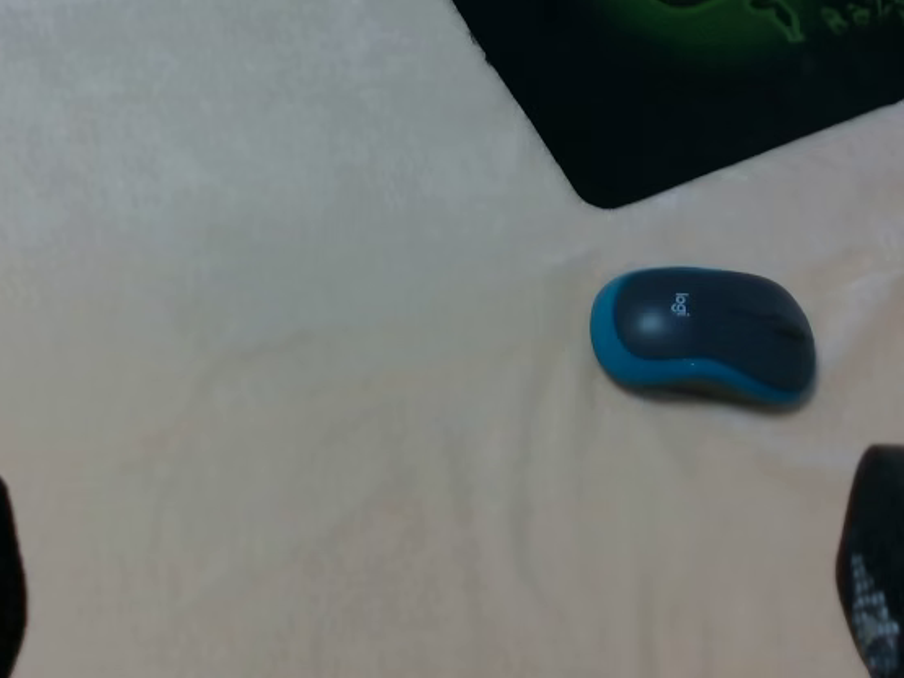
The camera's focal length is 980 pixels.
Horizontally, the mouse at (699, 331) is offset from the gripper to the right.
